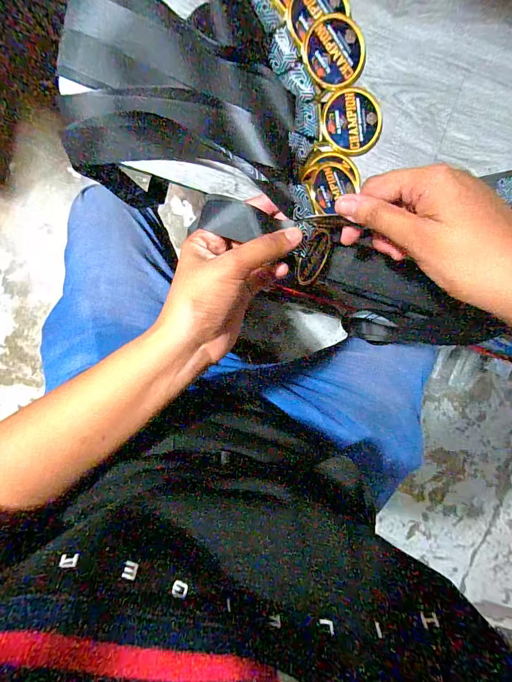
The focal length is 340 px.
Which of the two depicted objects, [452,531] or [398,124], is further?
[452,531]

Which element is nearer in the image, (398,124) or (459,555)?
(398,124)

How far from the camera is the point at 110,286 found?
16.89 inches

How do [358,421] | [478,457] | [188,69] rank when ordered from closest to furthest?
1. [188,69]
2. [358,421]
3. [478,457]

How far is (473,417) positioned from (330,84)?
122.0 centimetres

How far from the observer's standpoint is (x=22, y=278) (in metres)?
1.047

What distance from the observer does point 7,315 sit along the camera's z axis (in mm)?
1052

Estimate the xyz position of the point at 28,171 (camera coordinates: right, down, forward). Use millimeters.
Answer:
(-658, -492, 980)

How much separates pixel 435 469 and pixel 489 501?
232mm

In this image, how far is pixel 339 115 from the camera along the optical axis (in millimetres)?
270

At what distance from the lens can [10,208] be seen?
39.83 inches

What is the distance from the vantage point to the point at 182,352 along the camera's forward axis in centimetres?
22.1

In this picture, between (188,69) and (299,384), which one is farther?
(299,384)

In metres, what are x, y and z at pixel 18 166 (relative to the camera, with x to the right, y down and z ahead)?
(-0.685, -0.503, 0.976)

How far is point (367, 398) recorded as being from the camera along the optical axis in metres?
0.452

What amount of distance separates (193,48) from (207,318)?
7.43 inches

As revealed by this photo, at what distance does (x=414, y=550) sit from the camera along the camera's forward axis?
1.203 m

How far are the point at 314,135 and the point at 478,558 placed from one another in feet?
5.010

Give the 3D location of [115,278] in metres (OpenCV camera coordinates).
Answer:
(-0.180, -0.081, 0.434)

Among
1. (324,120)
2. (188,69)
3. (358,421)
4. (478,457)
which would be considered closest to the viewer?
(188,69)

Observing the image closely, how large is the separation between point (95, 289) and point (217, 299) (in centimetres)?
28.1

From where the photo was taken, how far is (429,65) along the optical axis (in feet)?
0.895

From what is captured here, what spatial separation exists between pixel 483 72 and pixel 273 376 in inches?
13.83
